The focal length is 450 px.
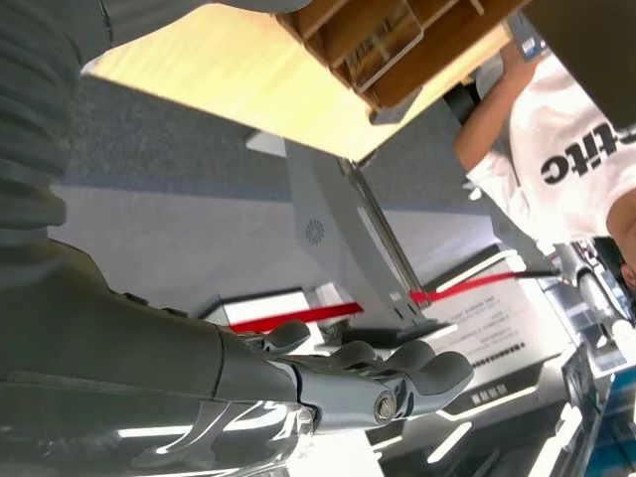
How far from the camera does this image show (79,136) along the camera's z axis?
1.57m

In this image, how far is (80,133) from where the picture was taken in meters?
1.57

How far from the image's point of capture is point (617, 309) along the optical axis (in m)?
1.71

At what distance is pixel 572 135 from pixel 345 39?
0.83 metres

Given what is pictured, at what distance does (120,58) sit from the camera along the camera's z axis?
369 mm

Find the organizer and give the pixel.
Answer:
(388, 45)

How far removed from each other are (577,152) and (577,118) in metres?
0.07

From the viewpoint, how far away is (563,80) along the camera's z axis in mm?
888

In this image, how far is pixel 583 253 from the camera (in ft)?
6.10

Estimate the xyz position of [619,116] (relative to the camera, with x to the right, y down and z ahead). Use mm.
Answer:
(211, -85, 289)

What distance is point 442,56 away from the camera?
0.31 metres

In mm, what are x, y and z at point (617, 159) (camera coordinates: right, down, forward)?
(642, -169, 887)

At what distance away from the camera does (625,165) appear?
2.886 feet
